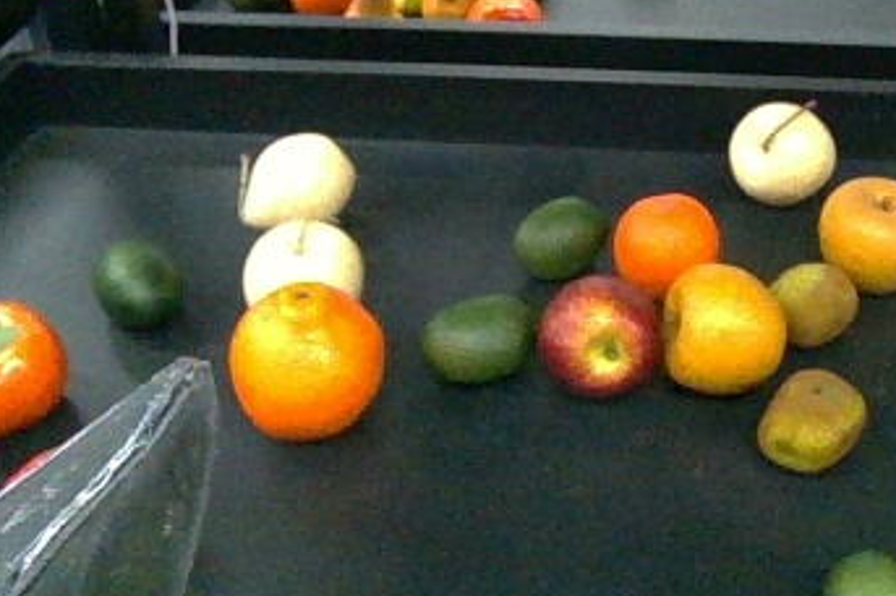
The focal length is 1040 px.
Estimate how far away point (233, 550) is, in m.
0.590
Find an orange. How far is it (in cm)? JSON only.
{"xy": [304, 356], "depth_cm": 62.1}
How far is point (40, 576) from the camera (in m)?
0.072
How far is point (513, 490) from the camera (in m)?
0.624
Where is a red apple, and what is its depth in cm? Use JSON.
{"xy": [602, 322], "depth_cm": 66.3}
